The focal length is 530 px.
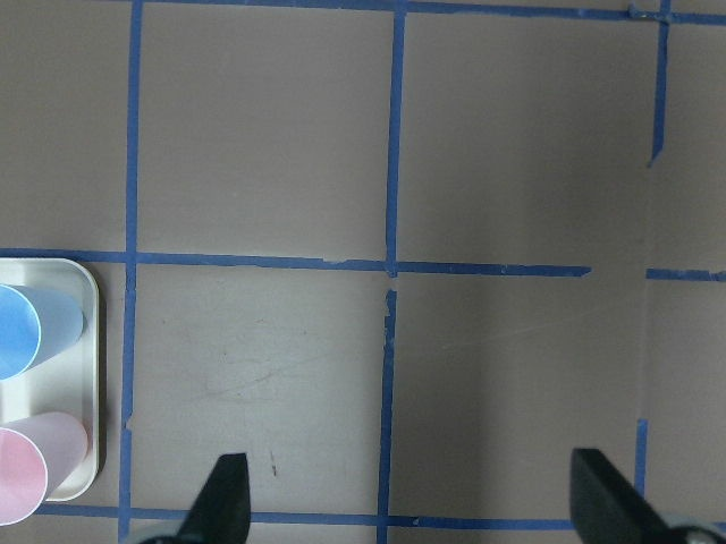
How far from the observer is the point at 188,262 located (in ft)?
1.605

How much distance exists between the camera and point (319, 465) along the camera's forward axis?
49.4 cm

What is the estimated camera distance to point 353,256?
1.607ft

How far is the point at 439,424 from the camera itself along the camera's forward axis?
1.619 ft

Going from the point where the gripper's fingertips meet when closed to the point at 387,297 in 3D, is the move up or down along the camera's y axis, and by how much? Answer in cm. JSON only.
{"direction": "up", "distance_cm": 3.6}

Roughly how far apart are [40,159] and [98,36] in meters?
0.125

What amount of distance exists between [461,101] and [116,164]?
0.324m

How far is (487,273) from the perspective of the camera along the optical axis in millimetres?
491

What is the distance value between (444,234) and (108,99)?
1.098ft

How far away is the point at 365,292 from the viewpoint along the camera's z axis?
19.31 inches

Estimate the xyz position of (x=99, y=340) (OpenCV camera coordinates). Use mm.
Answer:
(-248, 62, 489)

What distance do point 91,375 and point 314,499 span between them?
0.780 feet

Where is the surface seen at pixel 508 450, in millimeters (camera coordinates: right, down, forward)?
(134, 166, 495)

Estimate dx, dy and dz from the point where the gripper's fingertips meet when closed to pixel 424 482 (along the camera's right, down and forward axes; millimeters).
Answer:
(43, 138, 334)

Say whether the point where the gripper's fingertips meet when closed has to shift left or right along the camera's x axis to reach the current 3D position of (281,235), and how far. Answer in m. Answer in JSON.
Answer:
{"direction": "left", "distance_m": 0.091}

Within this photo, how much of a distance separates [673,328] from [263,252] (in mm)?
390

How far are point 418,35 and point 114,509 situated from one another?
0.526 m

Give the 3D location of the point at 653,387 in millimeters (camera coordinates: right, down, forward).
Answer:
(271, 106, 494)

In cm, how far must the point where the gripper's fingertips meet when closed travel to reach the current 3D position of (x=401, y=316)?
33.2

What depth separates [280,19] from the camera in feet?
1.588

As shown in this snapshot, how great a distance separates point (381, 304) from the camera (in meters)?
0.491

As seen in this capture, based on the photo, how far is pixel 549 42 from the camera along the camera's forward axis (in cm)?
48.6
